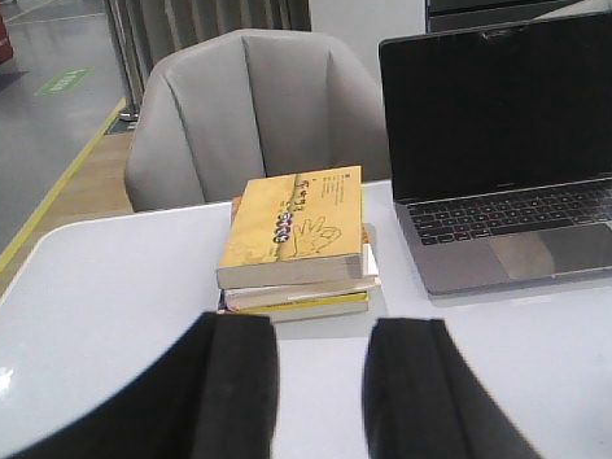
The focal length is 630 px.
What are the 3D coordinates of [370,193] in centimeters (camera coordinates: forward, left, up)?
(87.9, -8.9, 5.0)

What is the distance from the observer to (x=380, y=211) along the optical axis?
2.722 ft

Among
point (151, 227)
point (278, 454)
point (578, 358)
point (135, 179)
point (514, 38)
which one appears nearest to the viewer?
point (278, 454)

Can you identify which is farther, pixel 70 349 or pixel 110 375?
pixel 70 349

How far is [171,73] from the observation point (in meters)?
1.118

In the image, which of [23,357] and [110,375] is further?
[23,357]

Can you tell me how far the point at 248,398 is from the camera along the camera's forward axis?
92mm

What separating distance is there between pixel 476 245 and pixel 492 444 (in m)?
0.648

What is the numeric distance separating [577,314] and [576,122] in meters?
0.307

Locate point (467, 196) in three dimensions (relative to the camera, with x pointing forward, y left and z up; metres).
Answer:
(0.813, -0.208, 0.043)

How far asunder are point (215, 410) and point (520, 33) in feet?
2.522

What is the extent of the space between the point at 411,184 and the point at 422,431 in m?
0.749

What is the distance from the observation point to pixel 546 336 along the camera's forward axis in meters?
0.574

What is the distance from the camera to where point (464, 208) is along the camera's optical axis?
78.6cm

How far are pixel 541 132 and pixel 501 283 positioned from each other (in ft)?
0.849

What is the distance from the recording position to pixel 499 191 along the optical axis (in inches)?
32.13

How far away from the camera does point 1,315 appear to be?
0.724 meters

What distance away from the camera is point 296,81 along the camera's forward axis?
1.136m

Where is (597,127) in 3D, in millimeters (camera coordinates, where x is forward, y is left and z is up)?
(799, -369, 129)

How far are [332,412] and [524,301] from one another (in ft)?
0.754

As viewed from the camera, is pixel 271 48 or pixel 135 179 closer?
pixel 135 179

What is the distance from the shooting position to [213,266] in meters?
0.760

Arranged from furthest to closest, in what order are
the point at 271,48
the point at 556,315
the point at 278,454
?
1. the point at 271,48
2. the point at 556,315
3. the point at 278,454
